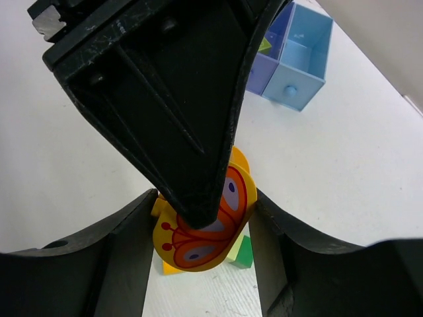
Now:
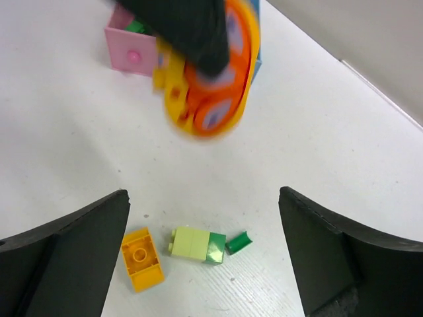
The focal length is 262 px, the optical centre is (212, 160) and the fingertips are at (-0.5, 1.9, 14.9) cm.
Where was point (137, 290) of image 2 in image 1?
[166, 273]
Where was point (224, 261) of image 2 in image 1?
[251, 267]
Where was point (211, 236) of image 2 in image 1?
[243, 241]
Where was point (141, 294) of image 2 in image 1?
[167, 277]
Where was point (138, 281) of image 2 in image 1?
[167, 266]
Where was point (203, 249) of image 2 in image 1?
[234, 251]
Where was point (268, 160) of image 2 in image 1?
[311, 179]
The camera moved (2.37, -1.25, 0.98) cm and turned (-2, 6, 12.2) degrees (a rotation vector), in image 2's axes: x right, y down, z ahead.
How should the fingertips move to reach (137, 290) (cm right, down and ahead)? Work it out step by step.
Same point in image 1: (166, 273)
Lens distortion: small
Corrected for the turn = (166, 273) rotated by (2, -6, -12.2) degrees = (163, 274)
Parallax in x = 163 - 137 = 26 px
Pixels from centre = 163 - 212 = -49 px
Depth = (focal length · move right - pixels from centre · move ahead) / parallax = (262 · 2.37 - (-49) · 0.98) / 26 = (620.94 - (-48.02)) / 26 = 668.96 / 26 = 25.7 cm
Right of the camera ≈ -7.4 cm
Down from the camera ≈ 12.9 cm
From the fingertips = (right, down, depth) - fingertips = (-7.4, 12.9, 25.7) - (-0.5, 1.9, 14.9) = (-6.9, 11.0, 10.8) cm
Would closing now pinch that exact spot? no
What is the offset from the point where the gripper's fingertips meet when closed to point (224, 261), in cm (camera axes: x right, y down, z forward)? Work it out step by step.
Same point in image 1: (251, 267)
Lens distortion: small
Corrected for the turn = (251, 267) rotated by (2, -6, -12.2) degrees = (243, 248)
Parallax in x = 243 - 224 = 19 px
Pixels from centre = 243 - 212 = 31 px
Depth = (focal length · move right - pixels from centre · move ahead) / parallax = (262 · 2.37 - 31 · 0.98) / 19 = (620.94 - 30.38) / 19 = 590.56 / 19 = 31.1 cm
Right of the camera = (x - centre x) · depth / focal length = (224 - 212) · 31.1 / 262 = 1.4 cm
Down from the camera = (y - centre y) · depth / focal length = (261 - 160) · 31.1 / 262 = 12.0 cm
From the fingertips = (right, down, depth) - fingertips = (1.4, 12.0, 31.1) - (-0.5, 1.9, 14.9) = (1.9, 10.1, 16.2) cm
Would closing now pinch that exact spot? no
